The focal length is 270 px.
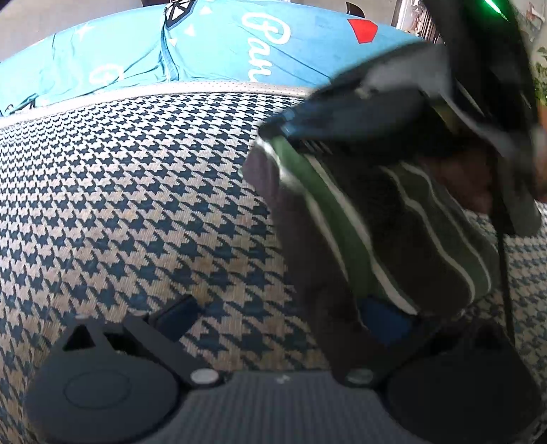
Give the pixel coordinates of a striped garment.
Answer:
(347, 222)

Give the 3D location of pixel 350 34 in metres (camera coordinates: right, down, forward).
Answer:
(0.127, -0.324, 0.354)

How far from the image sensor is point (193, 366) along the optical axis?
0.199ft

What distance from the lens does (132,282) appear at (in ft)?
0.482

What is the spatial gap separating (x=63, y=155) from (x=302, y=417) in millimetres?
348

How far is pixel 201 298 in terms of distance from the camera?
5.74 inches

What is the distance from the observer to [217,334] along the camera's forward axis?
131 millimetres

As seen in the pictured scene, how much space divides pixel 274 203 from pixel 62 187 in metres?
0.215

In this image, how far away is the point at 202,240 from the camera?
17.6 centimetres

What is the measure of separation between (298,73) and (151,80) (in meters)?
0.245

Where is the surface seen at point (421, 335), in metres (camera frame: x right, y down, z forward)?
(0.049, 0.037, 0.072)

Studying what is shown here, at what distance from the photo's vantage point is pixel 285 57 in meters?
0.372

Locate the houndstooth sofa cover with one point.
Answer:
(135,204)

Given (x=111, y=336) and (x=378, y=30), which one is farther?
(x=378, y=30)

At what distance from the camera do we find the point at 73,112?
1.056 feet

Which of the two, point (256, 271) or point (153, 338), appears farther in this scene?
point (256, 271)

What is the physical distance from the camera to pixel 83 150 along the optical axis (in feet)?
0.800

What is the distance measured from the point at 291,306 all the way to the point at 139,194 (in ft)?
0.506

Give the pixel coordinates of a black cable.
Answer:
[503, 258]

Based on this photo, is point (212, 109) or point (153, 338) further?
point (212, 109)
